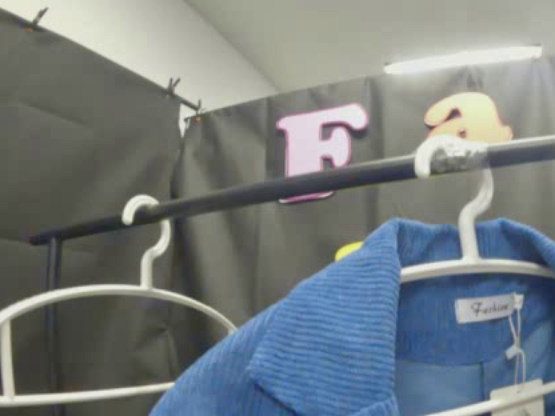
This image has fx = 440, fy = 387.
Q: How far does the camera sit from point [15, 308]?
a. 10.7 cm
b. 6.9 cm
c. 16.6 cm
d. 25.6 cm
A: d.
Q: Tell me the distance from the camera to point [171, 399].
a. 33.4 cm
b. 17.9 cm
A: b.
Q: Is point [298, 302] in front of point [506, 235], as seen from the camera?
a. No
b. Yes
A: b.
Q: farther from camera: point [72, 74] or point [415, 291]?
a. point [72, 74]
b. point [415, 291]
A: a.
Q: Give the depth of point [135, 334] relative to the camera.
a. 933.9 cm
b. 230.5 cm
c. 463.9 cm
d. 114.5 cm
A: d.
